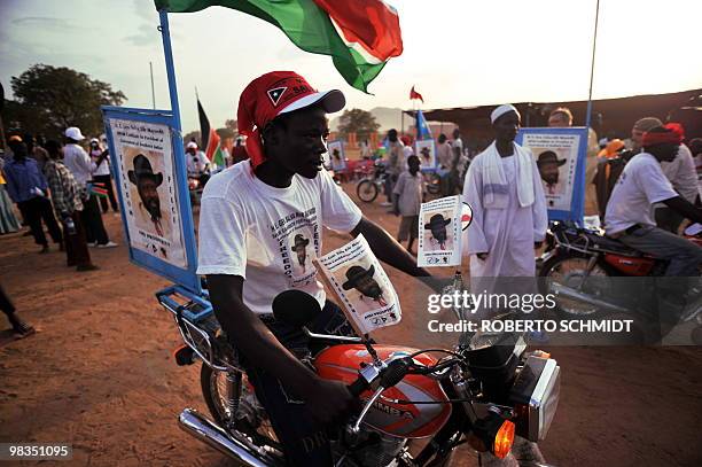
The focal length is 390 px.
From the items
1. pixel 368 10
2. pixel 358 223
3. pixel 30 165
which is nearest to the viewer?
pixel 358 223

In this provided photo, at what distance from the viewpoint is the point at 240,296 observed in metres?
1.57

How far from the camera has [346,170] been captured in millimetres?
19547

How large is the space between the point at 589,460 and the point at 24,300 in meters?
6.89

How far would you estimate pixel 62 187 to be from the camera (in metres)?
6.13

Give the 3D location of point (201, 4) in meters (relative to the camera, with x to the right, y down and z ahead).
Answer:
(-0.93, -1.43, 2.44)

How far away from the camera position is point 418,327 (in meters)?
4.62

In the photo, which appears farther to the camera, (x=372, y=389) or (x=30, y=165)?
(x=30, y=165)

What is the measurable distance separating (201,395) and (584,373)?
344cm

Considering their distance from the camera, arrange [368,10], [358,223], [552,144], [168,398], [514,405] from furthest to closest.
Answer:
[552,144], [168,398], [368,10], [358,223], [514,405]

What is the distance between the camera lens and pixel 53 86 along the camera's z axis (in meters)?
31.0

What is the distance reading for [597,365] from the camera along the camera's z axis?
3.71 meters

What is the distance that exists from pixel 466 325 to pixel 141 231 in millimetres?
2466

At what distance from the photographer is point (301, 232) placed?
2051 mm

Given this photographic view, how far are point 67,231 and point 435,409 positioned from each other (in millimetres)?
7103

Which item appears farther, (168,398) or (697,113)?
(697,113)

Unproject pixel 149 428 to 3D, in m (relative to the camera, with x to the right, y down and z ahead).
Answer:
(-1.54, 1.49, 3.00)

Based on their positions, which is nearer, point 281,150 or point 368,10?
point 281,150

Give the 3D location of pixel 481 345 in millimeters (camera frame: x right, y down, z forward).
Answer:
(482, 416, 1454)

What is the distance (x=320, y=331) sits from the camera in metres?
2.24

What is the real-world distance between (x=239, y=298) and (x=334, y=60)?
231 cm

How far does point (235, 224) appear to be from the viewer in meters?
1.69

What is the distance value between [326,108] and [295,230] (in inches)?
24.3
